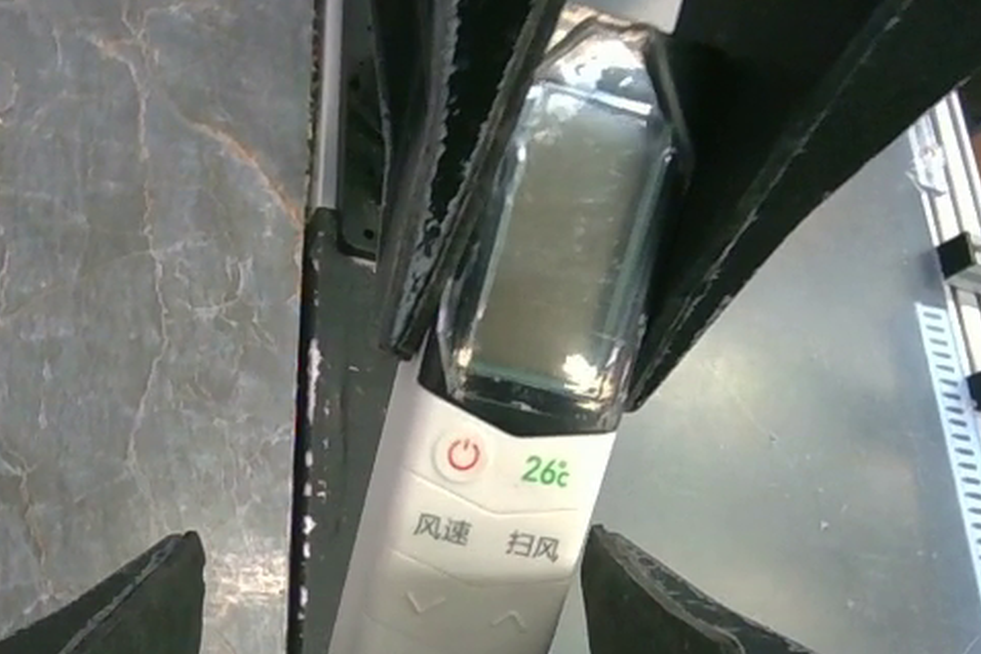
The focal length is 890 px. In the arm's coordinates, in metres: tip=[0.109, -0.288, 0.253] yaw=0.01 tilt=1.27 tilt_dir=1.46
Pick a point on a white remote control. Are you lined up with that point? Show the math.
White remote control: pixel (497, 437)
Where the gripper would land if it went straight down: (392, 553)
Gap right in the picture ≈ -0.001 m
Gap up in the picture ≈ 0.006 m
Picture right, in the arm's axes = (cos(yaw), sin(yaw)) = (cos(0.01), sin(0.01)) = (1.000, 0.010)
Picture up, in the arm's axes = (-sin(yaw), cos(yaw)) = (-0.010, 1.000)
Move = gap right × picture right + gap up × picture up = -0.001 × (1.000, 0.010) + 0.006 × (-0.010, 1.000) = (-0.001, 0.006) m
New position = tip + move = (0.109, -0.288) + (-0.001, 0.006) = (0.108, -0.282) m
Length of the move = √((-0.001)² + 0.006²) = 0.006 m
Lined up (within 0.02 m)? 0.006 < 0.02, so yes
